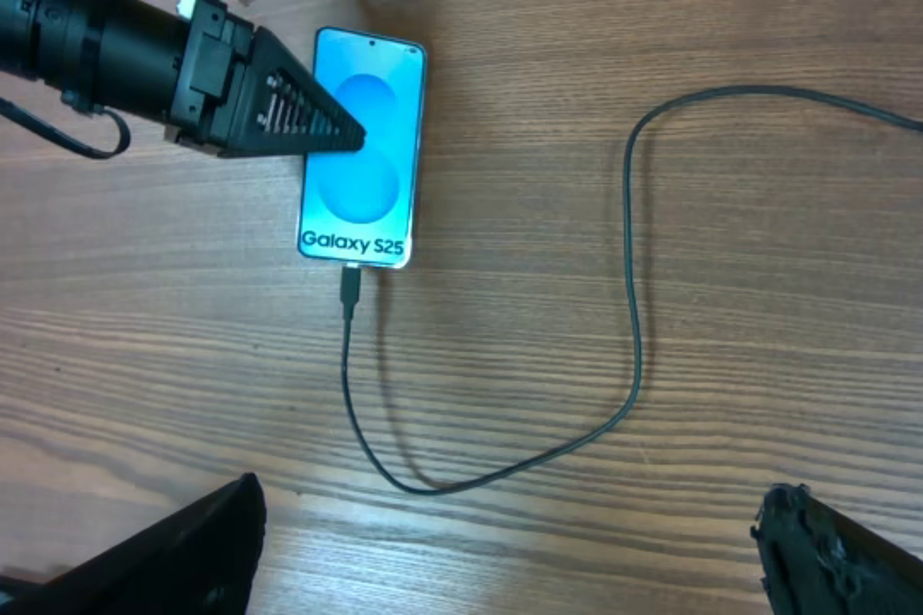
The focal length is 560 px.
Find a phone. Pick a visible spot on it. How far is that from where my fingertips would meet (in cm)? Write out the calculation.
Where the fingertips would meet: pixel (511, 509), depth ≈ 9.5 cm
Phone: pixel (368, 67), depth ≈ 34.9 cm
Ahead = object depth - fingertip depth = 34.9 - 9.5 = 25.4 cm
Right of the fingertips ≈ -9.1 cm
Down from the fingertips ≈ -18.6 cm
Total distance = √(ahead² + right² + down²) = √(25.4² + (-9.1)² + (-18.6)²) = 32.8 cm
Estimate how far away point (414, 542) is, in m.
0.37
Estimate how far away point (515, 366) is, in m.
0.35
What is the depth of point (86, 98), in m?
0.27
